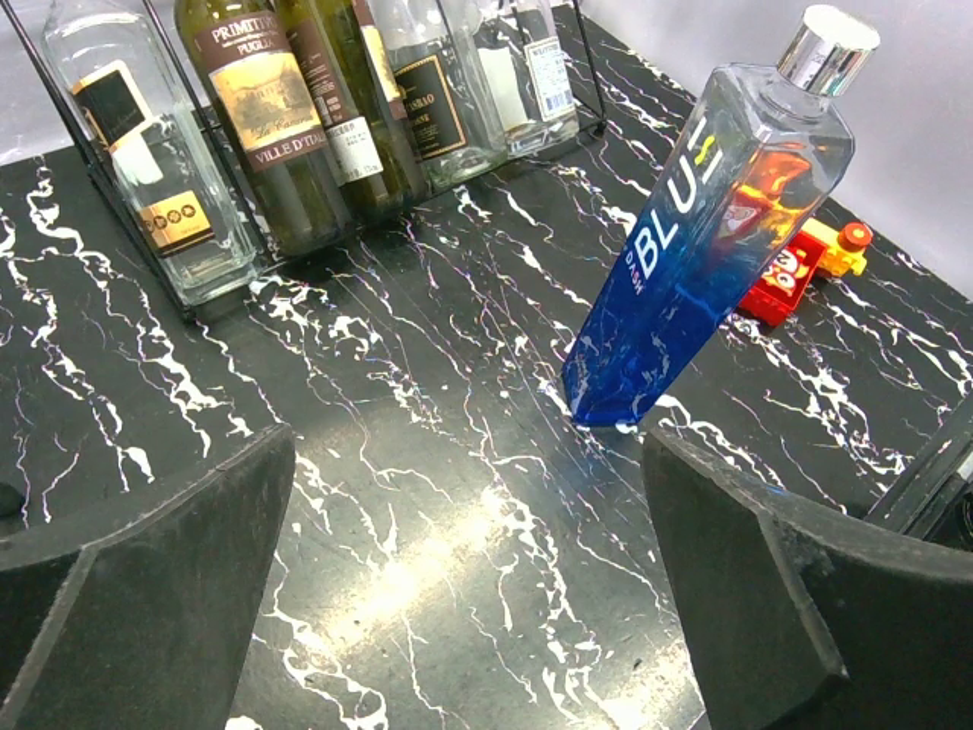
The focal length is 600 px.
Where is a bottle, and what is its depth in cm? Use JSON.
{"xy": [765, 148], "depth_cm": 26.1}
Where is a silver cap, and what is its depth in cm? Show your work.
Pixel: (832, 46)
Edge pixels: (796, 36), (860, 68)
Apparent size = sqrt((860 - 796)^2 + (68 - 36)^2) = 72 px
Physical size: about 2.9 cm
Depth = focal length * physical size / apparent size = 600 * 2.9 / 72 = 24.2 cm
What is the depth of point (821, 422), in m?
0.523
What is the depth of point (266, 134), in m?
0.450
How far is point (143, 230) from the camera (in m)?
0.428
